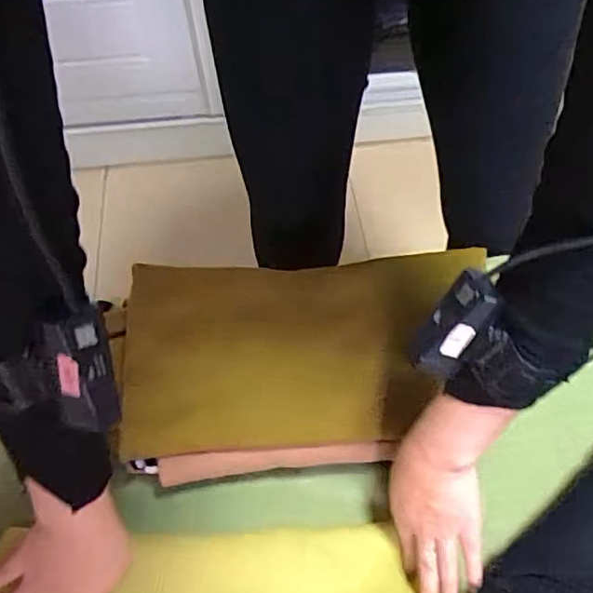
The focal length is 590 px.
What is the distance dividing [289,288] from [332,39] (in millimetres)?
279

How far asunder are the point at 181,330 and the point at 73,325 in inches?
7.73

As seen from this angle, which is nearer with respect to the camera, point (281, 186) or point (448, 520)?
point (448, 520)

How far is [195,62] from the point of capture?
4.700ft

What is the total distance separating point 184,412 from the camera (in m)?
0.50

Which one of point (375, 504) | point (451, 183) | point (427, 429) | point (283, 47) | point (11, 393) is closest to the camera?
point (11, 393)

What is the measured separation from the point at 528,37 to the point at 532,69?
31 mm

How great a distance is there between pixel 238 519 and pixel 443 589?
0.661 feet

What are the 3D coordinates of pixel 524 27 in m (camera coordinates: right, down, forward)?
(0.235, -0.270, 0.620)

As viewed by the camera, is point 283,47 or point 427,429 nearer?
point 427,429

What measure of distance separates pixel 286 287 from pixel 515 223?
1.055 feet

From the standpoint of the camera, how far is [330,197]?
710 mm

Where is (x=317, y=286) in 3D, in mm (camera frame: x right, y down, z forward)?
(22, -7, 572)

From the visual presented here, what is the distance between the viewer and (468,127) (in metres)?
0.69

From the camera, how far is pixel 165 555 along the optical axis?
47.8 cm

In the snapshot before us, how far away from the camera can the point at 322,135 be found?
689mm

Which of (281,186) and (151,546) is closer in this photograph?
(151,546)

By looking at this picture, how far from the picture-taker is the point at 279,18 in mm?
635

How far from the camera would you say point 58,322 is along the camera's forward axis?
32.9cm

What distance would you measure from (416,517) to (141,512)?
0.26 meters

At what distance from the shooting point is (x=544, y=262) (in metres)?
0.34

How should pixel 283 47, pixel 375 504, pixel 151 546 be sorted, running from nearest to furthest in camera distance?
pixel 151 546
pixel 375 504
pixel 283 47

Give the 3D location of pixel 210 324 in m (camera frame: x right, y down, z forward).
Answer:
(-0.075, 0.027, 0.529)
